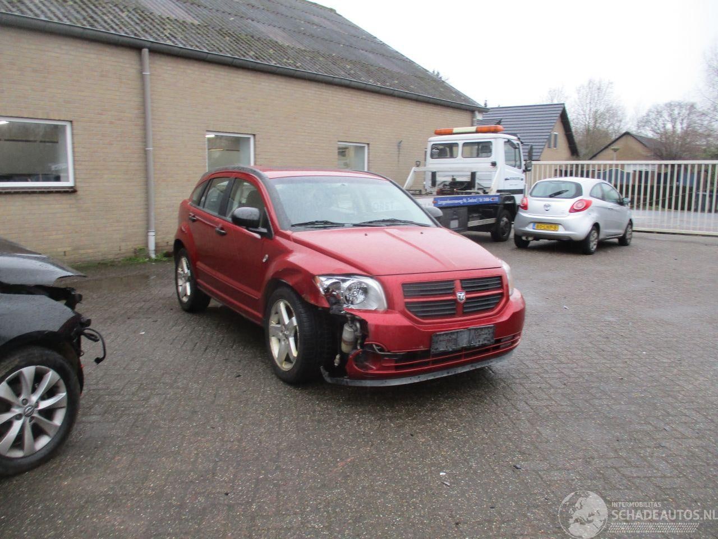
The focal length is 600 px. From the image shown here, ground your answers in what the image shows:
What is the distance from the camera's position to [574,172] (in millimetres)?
18828

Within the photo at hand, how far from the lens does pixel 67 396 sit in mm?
3506

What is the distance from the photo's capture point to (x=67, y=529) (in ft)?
9.29

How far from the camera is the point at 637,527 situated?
9.60ft

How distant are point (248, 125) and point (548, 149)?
106 ft

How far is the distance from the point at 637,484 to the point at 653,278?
760 centimetres

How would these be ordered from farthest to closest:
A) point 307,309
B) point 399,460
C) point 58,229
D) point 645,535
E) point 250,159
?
point 250,159 → point 58,229 → point 307,309 → point 399,460 → point 645,535

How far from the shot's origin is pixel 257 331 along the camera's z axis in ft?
20.8

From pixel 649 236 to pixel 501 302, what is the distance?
46.3ft

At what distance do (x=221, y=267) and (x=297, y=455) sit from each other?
2.79 m

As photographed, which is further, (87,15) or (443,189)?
(443,189)

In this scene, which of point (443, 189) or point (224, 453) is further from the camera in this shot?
point (443, 189)

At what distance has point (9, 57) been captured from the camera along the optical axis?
9.04m

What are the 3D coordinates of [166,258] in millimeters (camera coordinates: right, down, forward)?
(-3635, -206, 11234)

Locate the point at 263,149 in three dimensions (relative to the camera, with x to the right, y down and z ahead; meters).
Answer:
(-2.07, -2.61, 12.91)

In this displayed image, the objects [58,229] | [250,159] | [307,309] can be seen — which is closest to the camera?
[307,309]

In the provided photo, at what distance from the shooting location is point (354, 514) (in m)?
2.99

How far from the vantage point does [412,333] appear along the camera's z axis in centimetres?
405

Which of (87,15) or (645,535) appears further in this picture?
(87,15)

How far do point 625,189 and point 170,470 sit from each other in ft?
57.7

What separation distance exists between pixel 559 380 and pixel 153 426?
10.4ft

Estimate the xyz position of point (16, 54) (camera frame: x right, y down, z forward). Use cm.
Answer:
(-524, -329, 912)

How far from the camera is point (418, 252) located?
462cm
